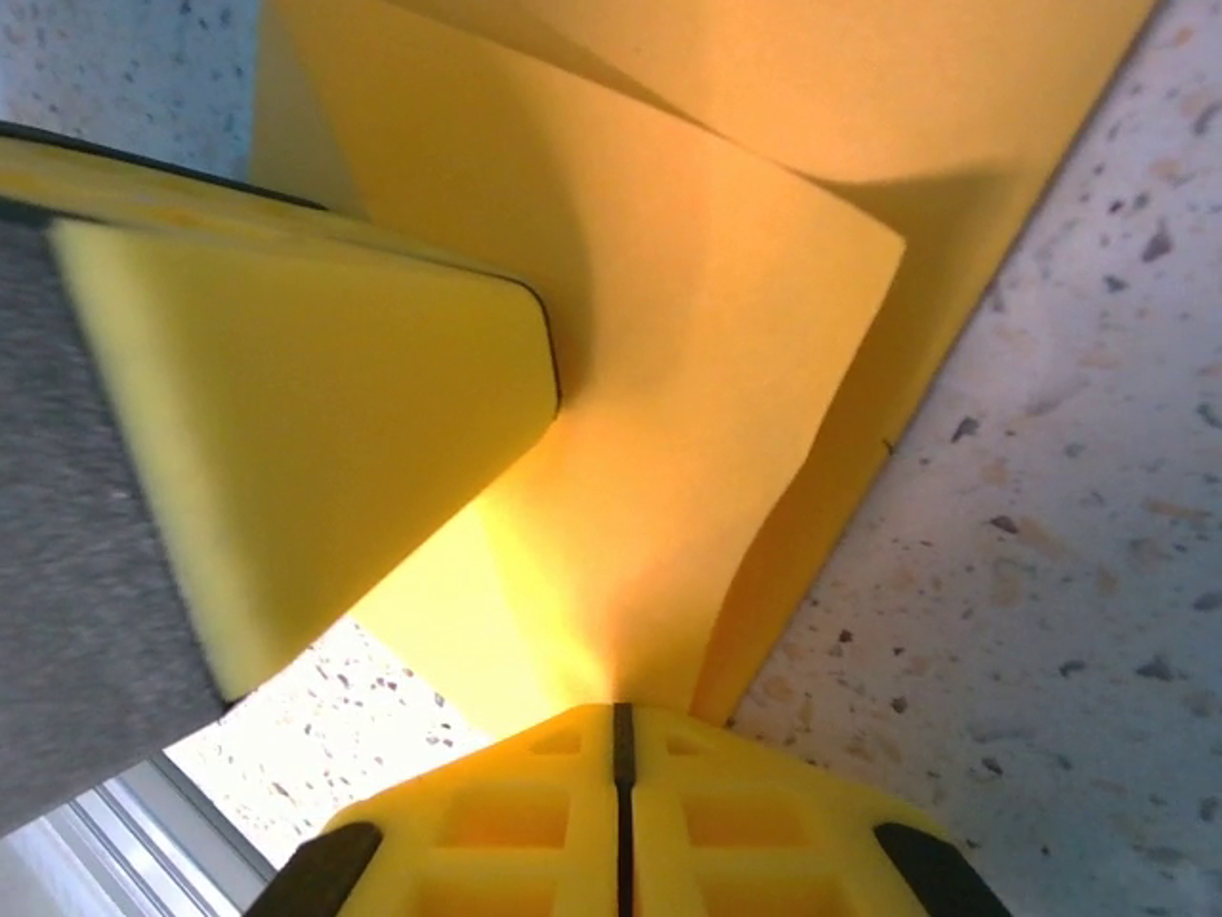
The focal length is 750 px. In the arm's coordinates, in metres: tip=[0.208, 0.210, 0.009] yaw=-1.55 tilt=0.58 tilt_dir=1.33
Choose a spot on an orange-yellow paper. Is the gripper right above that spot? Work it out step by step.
Orange-yellow paper: pixel (711, 287)
Where the gripper would land: (640, 726)
Error right in the picture ≈ 0.010 m
Error up in the picture ≈ 0.056 m
Picture right, in the arm's axes = (cos(yaw), sin(yaw)) = (cos(-1.55), sin(-1.55)) = (0.021, -1.000)
Picture up, in the arm's axes = (-sin(yaw), cos(yaw)) = (1.000, 0.021)
Move = error right × picture right + error up × picture up = 0.010 × (0.021, -1.000) + 0.056 × (1.000, 0.021) = (0.056, -0.009) m
Target = tip + move = (0.208, 0.210) + (0.056, -0.009) = (0.264, 0.201) m
Length of the move = √(0.056² + (-0.009)²) = 0.057 m
Lined up (within 0.02 m)? 0.057 ≥ 0.02, so no
